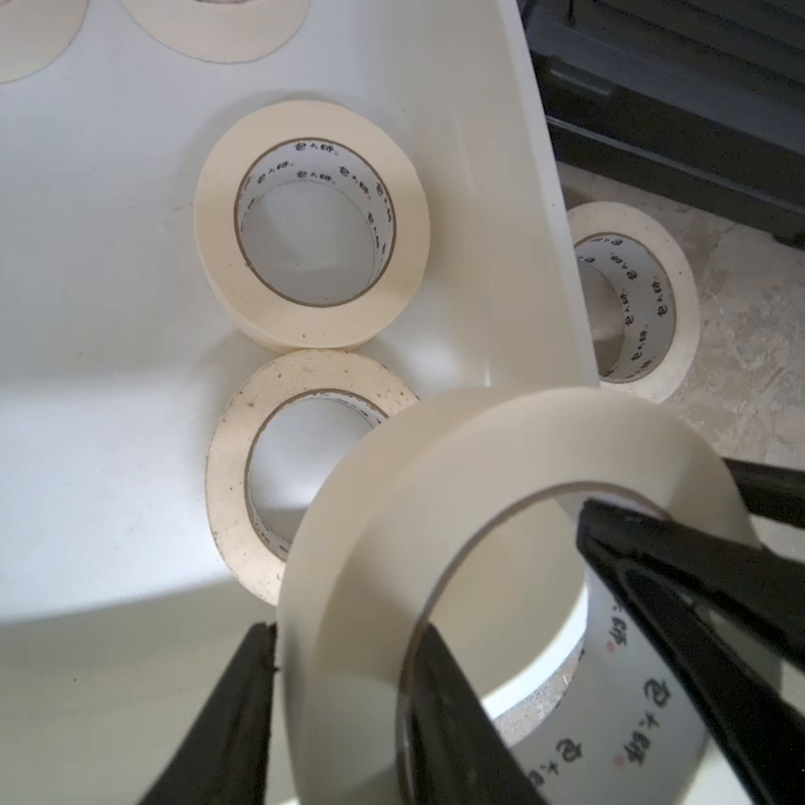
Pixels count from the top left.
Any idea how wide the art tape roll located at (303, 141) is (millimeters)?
To grasp the art tape roll located at (303, 141), the gripper must open about 116 mm.

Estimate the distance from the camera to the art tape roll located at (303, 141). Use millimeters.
From where the picture was taken, the art tape roll located at (303, 141) is about 224 mm away.

